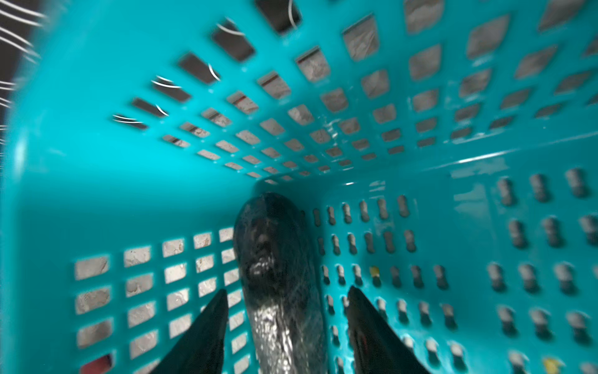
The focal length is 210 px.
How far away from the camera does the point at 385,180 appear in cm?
10.1

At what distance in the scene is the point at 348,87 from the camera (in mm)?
52

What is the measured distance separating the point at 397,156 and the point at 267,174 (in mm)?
60

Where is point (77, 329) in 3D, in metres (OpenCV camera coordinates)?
(-0.072, 0.047, 0.071)

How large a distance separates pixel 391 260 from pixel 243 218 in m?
0.07

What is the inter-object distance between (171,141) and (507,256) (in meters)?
0.13

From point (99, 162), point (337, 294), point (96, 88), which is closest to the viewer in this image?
point (96, 88)

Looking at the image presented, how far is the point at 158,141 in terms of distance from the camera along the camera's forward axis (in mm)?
71

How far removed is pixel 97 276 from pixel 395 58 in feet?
0.37

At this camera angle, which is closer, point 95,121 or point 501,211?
point 95,121

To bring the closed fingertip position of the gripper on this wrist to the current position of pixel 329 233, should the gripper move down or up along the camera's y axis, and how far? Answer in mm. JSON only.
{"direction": "up", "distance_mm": 23}

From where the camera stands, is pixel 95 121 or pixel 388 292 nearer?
pixel 95 121

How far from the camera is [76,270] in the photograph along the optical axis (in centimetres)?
7.3

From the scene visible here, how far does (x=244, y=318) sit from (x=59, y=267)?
0.08m

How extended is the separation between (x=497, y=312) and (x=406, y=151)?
68mm

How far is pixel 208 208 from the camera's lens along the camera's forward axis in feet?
0.35

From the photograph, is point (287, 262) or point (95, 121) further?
point (287, 262)

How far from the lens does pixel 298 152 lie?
8.4 centimetres

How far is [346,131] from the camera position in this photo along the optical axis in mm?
70

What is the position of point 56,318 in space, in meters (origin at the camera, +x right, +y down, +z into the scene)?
(-0.076, 0.042, 0.068)

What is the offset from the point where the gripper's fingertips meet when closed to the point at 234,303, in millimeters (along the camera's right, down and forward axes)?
(-28, 10, 16)

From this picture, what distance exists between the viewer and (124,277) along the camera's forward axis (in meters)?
0.08

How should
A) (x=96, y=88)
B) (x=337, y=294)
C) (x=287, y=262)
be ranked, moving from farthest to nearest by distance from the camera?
1. (x=337, y=294)
2. (x=287, y=262)
3. (x=96, y=88)

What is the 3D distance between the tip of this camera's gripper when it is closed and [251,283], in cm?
1.8

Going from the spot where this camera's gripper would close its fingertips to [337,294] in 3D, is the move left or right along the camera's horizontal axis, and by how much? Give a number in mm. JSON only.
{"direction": "right", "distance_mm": 28}

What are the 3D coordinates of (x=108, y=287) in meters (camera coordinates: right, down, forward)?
(-0.068, 0.038, 0.079)

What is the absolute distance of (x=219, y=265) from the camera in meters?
0.11
